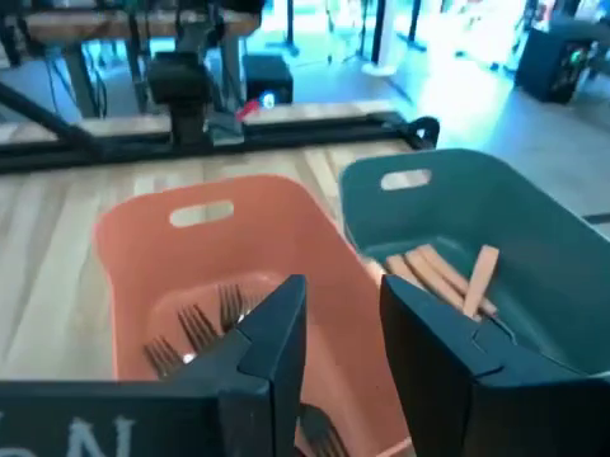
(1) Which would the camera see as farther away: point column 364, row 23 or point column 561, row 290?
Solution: point column 364, row 23
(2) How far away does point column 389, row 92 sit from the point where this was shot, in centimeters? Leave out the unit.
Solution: 360.4
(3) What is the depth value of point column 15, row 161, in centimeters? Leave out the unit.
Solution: 62.8
